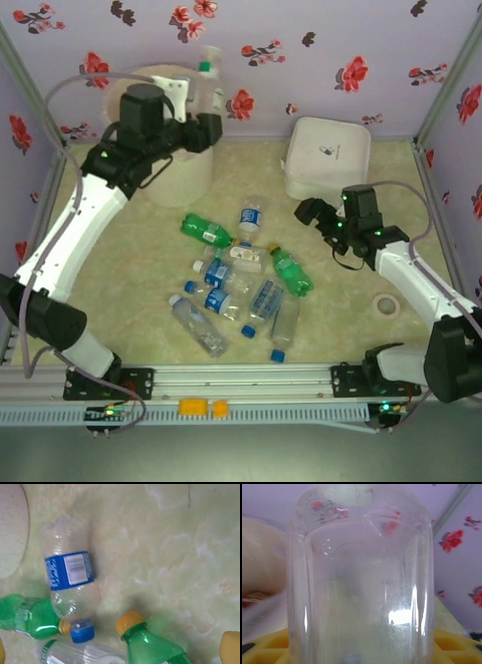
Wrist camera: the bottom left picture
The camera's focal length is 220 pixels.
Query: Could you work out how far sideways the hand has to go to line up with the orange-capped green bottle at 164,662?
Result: right by 4.7 centimeters
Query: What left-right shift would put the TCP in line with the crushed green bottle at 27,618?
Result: left by 11.7 centimeters
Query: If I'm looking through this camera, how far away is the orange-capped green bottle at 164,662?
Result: 18.3 centimeters
